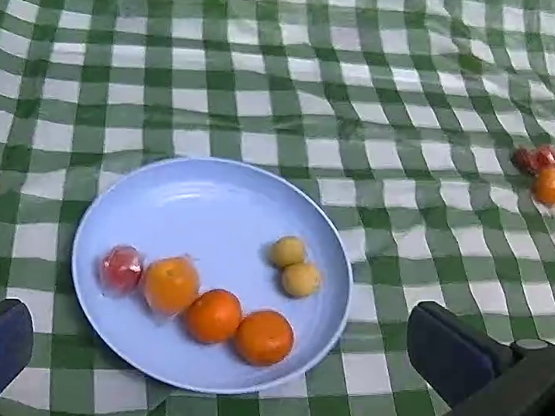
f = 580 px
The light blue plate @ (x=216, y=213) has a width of 20 cm.
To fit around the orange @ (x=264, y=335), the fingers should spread 4 cm.
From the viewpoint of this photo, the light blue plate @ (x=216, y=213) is 46 cm away.
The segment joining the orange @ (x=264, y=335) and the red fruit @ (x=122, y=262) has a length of 11 cm.
